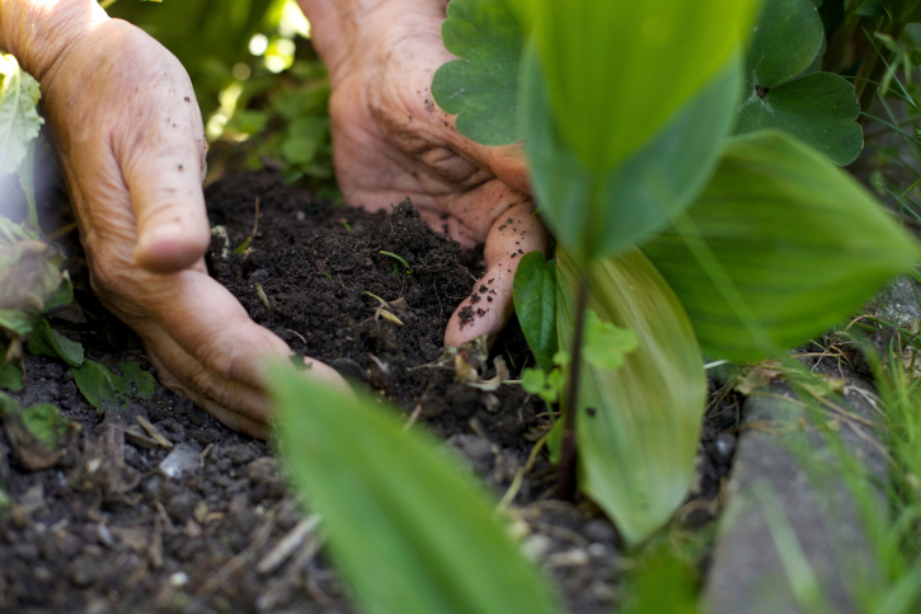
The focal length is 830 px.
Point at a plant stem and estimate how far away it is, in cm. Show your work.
Pixel: (572, 395)
Endpoints: (567, 500), (582, 271)
Apparent size = sqrt((582 - 567)^2 + (500 - 271)^2) = 229 px
Real size: about 8.7 cm
Distance = focal length * real size / apparent size = 830 * 8.7 / 229 = 31.5 cm
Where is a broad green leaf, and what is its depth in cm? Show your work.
Pixel: (635, 395)
Endpoints: (625, 253), (645, 538)
Apparent size = sqrt((645 - 625)^2 + (538 - 253)^2) = 286 px
Real size: about 11.3 cm
Distance = focal length * real size / apparent size = 830 * 11.3 / 286 = 32.8 cm
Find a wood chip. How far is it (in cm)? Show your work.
Pixel: (287, 545)
Endpoints: (259, 573), (319, 515)
Apparent size = sqrt((319 - 259)^2 + (573 - 515)^2) = 83 px
Real size: about 3.0 cm
Distance = focal length * real size / apparent size = 830 * 3.0 / 83 = 30.0 cm
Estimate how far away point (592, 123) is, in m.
0.262
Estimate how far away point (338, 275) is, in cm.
42.7
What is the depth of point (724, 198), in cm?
32.0
